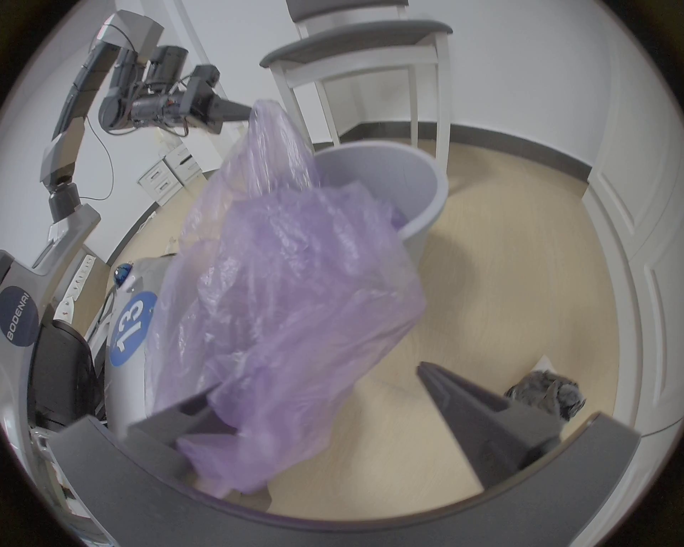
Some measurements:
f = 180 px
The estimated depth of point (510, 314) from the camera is 27.0 cm.
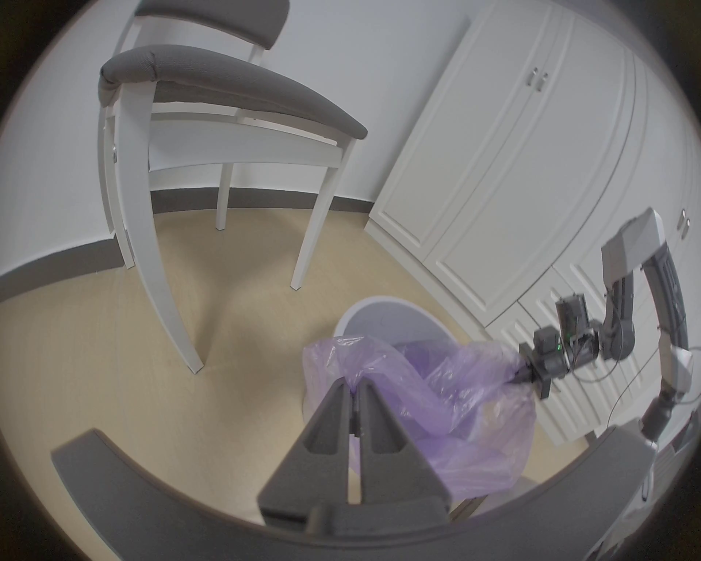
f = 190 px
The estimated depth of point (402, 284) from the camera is 81.4 cm.
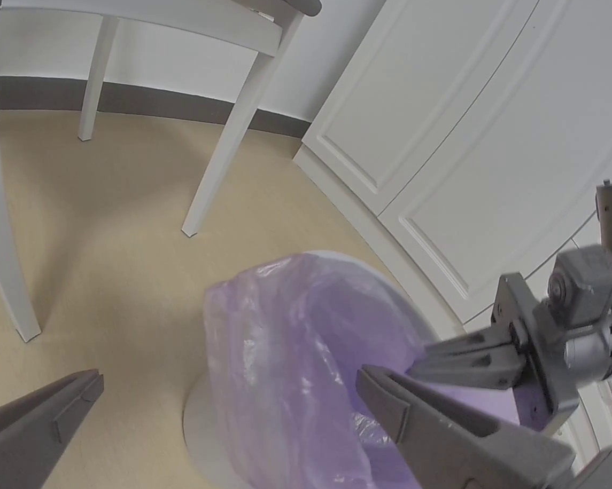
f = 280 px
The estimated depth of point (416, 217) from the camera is 81.2 cm.
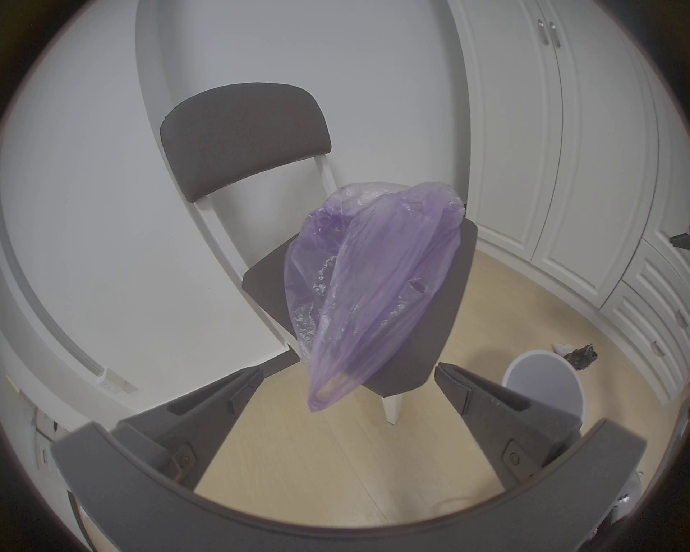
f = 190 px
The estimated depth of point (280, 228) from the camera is 67.5 cm.
